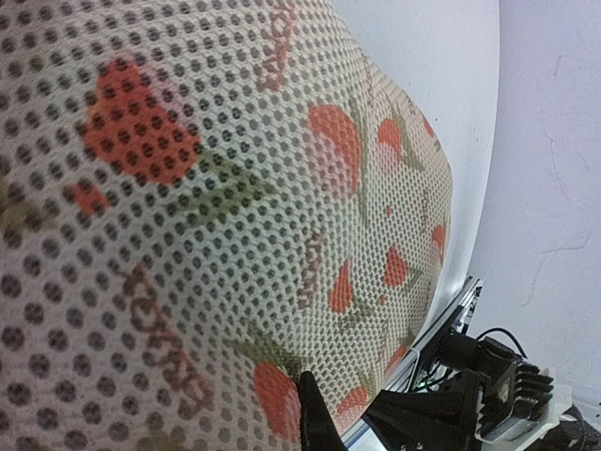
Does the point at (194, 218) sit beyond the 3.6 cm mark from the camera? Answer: yes
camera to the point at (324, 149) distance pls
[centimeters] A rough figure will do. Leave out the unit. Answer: 10
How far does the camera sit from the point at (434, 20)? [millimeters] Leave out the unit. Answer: 225
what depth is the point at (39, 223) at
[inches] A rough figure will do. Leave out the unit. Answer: 2
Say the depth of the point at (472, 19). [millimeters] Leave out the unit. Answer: 300
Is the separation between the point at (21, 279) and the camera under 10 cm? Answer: yes
